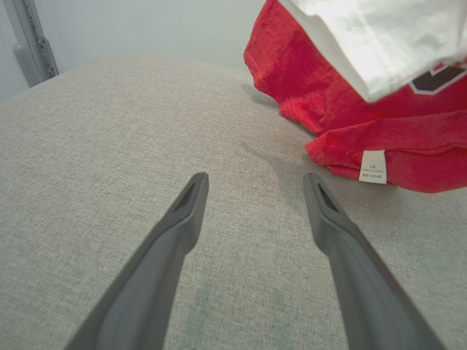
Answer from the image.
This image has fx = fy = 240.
Q: The small white label at (x=372, y=166) — how long is it? (Unit: cm)
A: 2.9 centimetres
Q: please estimate depth for the small white label at (x=372, y=166)
(Unit: cm)
A: 19.4 centimetres
